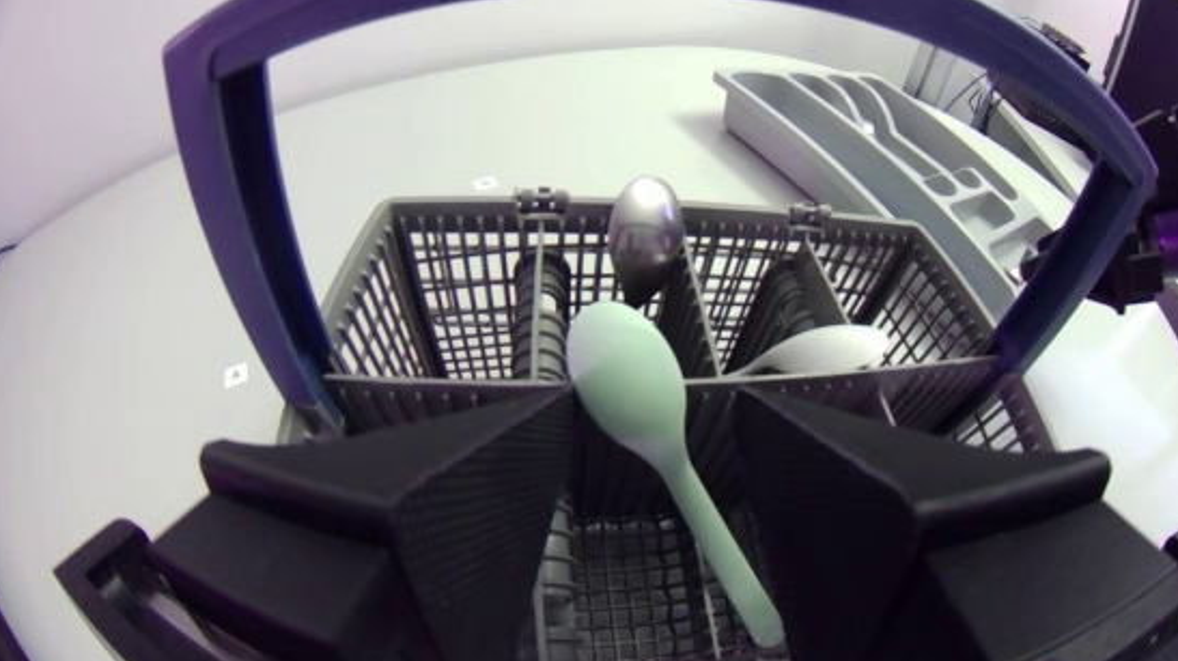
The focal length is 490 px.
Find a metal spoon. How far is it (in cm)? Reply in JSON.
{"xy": [647, 229], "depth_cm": 16.4}
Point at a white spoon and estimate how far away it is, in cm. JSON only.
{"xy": [817, 349], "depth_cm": 15.0}
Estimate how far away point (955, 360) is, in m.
0.140
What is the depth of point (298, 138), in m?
0.377
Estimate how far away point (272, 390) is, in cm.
20.5
